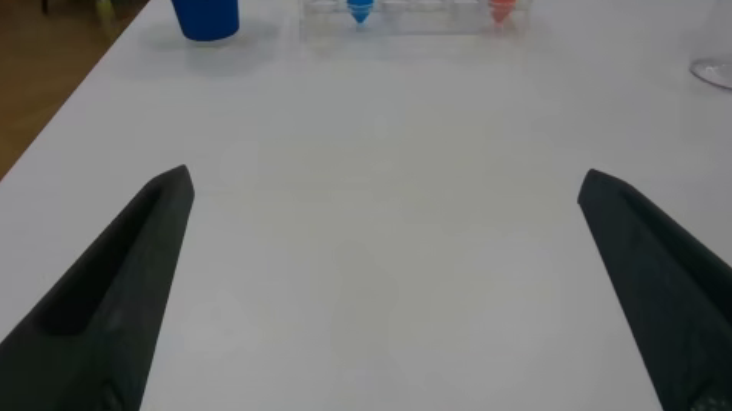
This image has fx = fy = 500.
Between the surface at (590, 391) and the surface at (19, 32), the one that lies farther from the camera is the surface at (19, 32).
The surface at (441, 80) is at a depth of 449 millimetres.
The real-world distance between the surface at (479, 241) and the surface at (528, 404) is approximately 102 millimetres.
The segment joining the surface at (636, 118) and the surface at (399, 348) has a length of 293 millimetres.
The vector from the surface at (590, 391) to the surface at (441, 80) has a length of 296 millimetres.
The surface at (479, 241) appears at a camera distance of 305 millimetres.
Relative to the camera, the surface at (399, 348) sits at a depth of 250 millimetres.
For the surface at (636, 118) versus the surface at (528, 404), closer to the camera is the surface at (528, 404).
